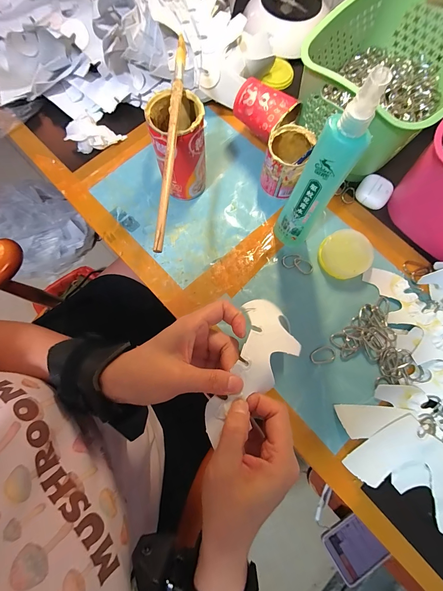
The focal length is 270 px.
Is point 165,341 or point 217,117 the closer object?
point 165,341

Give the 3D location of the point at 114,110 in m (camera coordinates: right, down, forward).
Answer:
(-0.177, -0.306, 0.442)

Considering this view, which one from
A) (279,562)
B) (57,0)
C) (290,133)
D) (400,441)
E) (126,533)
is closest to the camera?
(126,533)

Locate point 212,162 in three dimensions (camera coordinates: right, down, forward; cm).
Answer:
(-1.5, -21.2, 42.4)

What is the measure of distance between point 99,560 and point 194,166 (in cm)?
39.1

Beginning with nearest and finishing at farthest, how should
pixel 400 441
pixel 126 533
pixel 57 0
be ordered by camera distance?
pixel 126 533 < pixel 400 441 < pixel 57 0

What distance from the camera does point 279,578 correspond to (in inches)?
36.62

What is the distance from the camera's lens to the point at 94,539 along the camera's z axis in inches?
7.64

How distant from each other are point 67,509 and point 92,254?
1153mm

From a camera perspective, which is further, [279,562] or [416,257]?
[279,562]

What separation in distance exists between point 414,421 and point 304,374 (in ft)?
0.441

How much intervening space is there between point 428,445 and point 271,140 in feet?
1.374

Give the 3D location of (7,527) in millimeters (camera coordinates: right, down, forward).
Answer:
(-138, 150, 172)

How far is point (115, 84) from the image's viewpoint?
1.435 ft

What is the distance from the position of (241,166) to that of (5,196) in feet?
3.513

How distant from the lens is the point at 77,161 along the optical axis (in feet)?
1.399

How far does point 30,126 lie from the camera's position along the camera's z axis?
43.7 centimetres

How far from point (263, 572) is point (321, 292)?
1.123 metres

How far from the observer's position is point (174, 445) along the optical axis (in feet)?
1.554

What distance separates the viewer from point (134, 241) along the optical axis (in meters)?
0.385

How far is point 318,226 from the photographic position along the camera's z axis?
1.302 feet

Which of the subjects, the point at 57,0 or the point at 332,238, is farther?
the point at 57,0

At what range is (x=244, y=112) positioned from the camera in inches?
14.44
